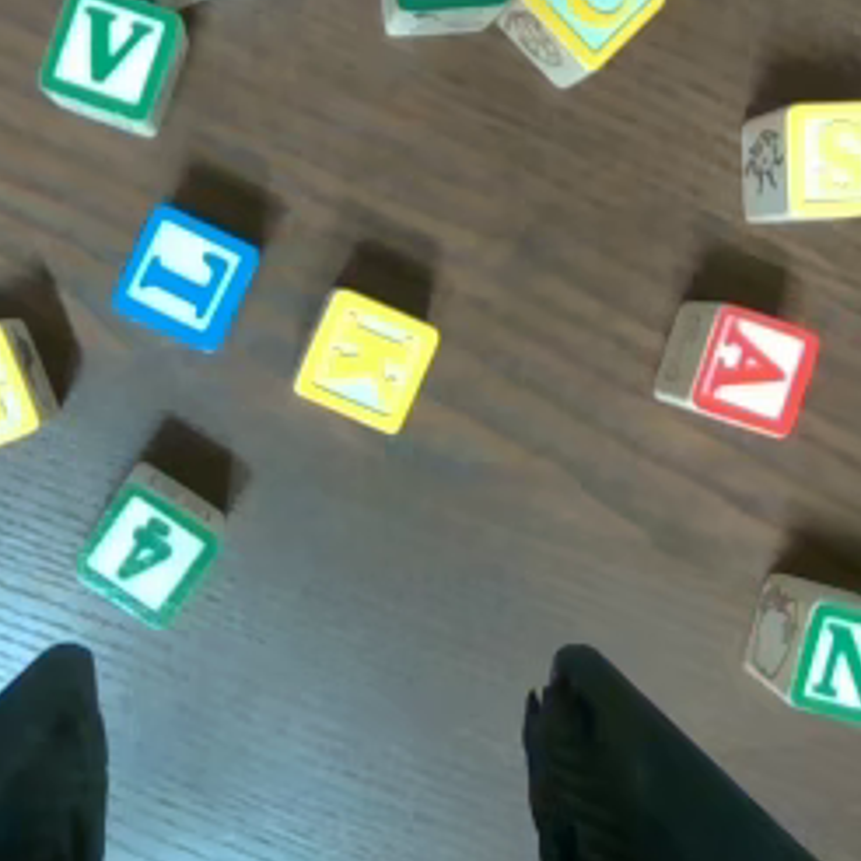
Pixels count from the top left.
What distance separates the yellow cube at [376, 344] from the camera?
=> 299 millimeters
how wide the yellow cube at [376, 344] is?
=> 31 millimeters
